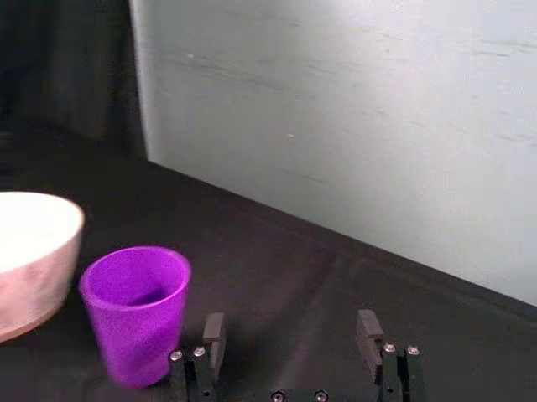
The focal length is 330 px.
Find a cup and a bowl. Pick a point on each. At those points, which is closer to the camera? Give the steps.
Cup: pixel (132, 289), depth ~ 24.9 cm
Bowl: pixel (42, 225), depth ~ 30.7 cm
Comparison: 24.9 < 30.7
Closer: cup
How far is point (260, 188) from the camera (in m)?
0.877
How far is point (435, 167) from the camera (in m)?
0.646
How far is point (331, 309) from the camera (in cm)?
33.6
